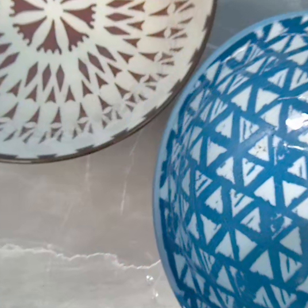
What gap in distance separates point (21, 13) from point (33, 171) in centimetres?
6.1

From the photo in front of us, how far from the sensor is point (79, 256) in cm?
17.4

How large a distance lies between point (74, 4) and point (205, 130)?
0.239ft

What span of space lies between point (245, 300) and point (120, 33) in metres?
0.11

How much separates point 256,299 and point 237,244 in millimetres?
22

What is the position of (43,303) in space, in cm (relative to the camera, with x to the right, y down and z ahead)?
(-4.6, 5.9, 17.3)

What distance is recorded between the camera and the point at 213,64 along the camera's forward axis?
4.78 inches

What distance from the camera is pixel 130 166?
17.6 centimetres

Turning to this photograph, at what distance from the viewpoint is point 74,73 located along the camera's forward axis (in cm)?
15.9

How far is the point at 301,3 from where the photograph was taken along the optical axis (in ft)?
0.60

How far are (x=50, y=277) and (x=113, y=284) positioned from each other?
2.7 cm

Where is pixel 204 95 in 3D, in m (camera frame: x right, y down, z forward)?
(0.017, -0.019, 0.128)

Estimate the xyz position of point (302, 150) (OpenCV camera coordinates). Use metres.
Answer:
(0.067, -0.002, 0.169)

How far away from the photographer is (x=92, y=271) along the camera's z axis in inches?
6.87

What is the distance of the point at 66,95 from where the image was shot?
15.4 cm

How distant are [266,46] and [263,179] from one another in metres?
0.06

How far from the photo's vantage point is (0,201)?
0.17 metres

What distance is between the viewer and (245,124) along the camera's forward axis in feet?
0.54
